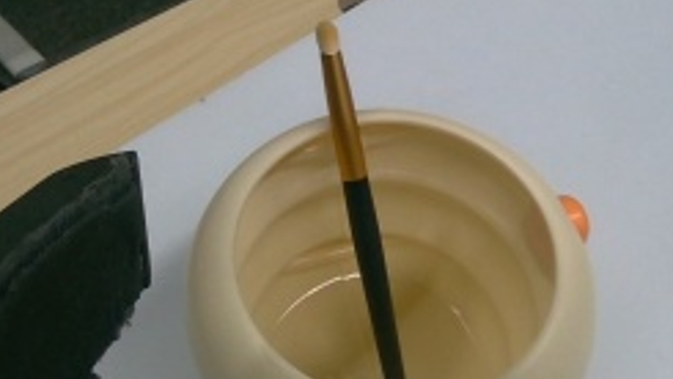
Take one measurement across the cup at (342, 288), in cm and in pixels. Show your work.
Real span ≈ 9.7 cm
Edge pixels: (190, 288), (591, 288)
Apparent span = 591 - 190 = 401 px
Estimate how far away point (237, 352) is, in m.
0.13
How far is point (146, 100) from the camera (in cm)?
33.8
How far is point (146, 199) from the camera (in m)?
0.27
